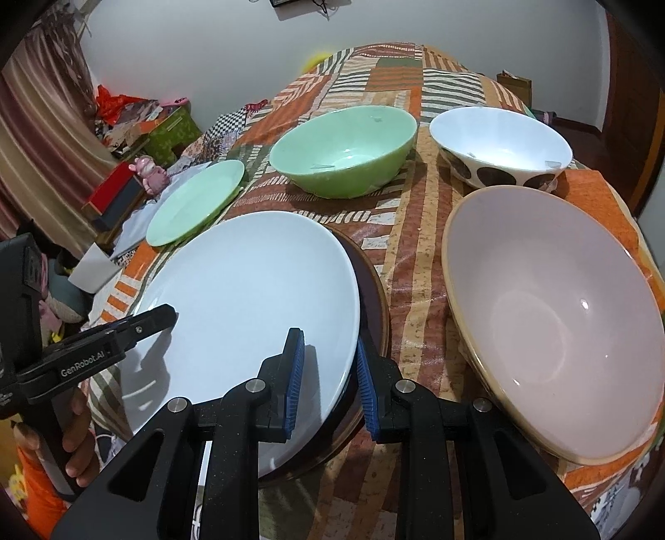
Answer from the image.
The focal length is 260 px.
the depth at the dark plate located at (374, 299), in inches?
5.3 inches
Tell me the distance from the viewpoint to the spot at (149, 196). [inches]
35.2 inches
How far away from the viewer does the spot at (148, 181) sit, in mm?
849 millimetres
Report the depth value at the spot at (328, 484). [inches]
3.6 inches
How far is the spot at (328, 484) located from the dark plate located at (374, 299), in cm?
9.8 centimetres
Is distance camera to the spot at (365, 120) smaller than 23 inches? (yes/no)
yes
